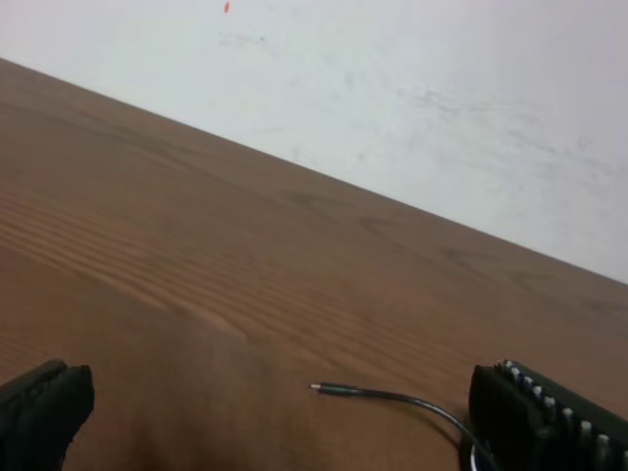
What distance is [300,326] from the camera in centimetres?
34.8

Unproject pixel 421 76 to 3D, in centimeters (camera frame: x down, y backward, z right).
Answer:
(-19.9, -54.1, 13.4)

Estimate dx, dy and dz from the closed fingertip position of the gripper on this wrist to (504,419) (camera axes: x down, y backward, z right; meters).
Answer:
(0.002, 0.011, 0.044)

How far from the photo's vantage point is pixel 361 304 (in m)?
0.400

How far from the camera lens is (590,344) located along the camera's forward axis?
480 millimetres

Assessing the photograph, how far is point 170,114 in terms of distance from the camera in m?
0.595

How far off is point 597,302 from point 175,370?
54.6cm

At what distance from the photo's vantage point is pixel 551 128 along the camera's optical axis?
0.559 meters

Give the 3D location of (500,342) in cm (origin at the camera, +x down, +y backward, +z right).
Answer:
(10.4, -42.6, 18.1)

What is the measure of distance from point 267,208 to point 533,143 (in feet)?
1.178

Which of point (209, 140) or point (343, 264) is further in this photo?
point (209, 140)

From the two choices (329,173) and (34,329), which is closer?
(34,329)

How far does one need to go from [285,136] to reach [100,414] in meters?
0.443

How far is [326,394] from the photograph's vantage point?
302 millimetres

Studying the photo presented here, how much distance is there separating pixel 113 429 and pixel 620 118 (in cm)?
63.5

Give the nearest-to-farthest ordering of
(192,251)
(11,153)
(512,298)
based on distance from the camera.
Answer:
(192,251) → (11,153) → (512,298)

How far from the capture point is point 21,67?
1.903 ft

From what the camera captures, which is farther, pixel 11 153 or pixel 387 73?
pixel 387 73

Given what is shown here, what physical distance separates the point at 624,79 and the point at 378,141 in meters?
0.291

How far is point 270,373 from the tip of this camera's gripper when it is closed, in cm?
21.5

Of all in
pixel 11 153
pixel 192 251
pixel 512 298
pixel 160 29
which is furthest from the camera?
pixel 160 29

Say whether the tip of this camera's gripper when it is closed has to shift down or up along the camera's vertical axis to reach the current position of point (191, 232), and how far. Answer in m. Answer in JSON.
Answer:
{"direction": "up", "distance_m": 0.037}

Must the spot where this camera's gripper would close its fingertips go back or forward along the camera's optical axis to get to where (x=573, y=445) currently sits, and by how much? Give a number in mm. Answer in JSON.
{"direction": "back", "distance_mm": 28}

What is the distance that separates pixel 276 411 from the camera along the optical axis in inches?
10.88

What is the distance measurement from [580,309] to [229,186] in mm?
453

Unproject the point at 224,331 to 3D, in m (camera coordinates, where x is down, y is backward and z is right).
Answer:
(0.072, -0.315, -0.067)

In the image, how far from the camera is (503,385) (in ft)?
0.279
